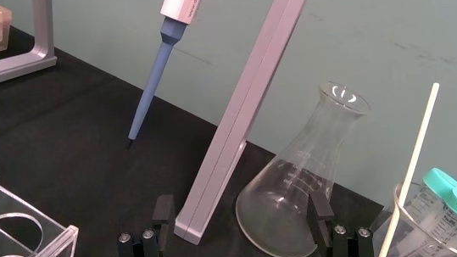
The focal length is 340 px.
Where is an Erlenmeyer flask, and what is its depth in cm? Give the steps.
Position in the image: (273, 202)
Edges: (265, 251), (331, 82)
Apparent size = sqrt((331 - 265)**2 + (251 - 82)**2) = 181 px
Real size ~ 15.7 cm
Distance from the camera = focal length * real size / apparent size = 340 * 15.7 / 181 = 29.5 cm
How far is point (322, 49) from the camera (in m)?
0.632
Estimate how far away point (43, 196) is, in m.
0.273
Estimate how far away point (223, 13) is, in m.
0.674
